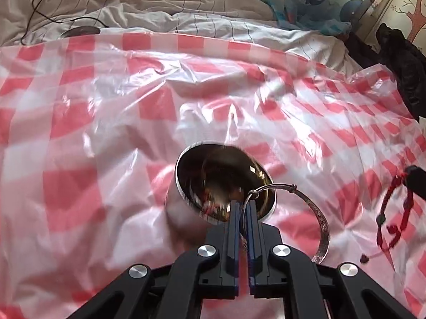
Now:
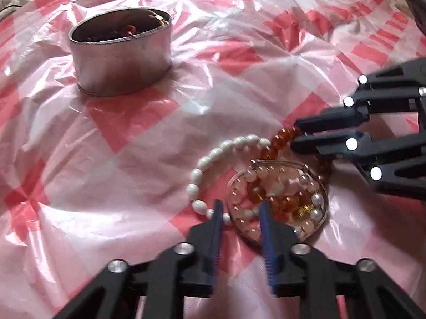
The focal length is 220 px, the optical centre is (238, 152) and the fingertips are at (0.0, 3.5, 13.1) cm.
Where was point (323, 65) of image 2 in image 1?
[367, 247]
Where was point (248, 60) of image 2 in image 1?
[316, 239]
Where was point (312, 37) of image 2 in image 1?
[365, 213]
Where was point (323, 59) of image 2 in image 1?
[367, 241]
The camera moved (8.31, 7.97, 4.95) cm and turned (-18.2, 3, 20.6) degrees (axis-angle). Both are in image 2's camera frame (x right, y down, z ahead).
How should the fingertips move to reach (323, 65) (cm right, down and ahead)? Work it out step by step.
Match in image 1: (367, 247)
Lens distortion: too large to triangulate
Depth by eye ≈ 21.7 cm
Right of the camera ≈ 9.4 cm
Down from the camera ≈ -9.7 cm
Offset = (right, down, depth) - fingertips = (9.4, -9.7, 21.7) - (0.0, 3.5, 13.1) = (9.4, -13.2, 8.6) cm
Is that point where the fingertips would close? no
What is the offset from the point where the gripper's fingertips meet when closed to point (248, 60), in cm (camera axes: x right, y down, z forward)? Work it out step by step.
Match in image 1: (316, 239)
Lens distortion: too large to triangulate
Depth by eye ≈ 20.1 cm
Right of the camera ≈ 1.0 cm
Down from the camera ≈ -8.9 cm
Offset = (right, down, depth) - fingertips = (1.0, -8.9, 20.1) - (0.0, 3.5, 13.1) = (1.0, -12.4, 7.0) cm
Is that point where the fingertips would close? no
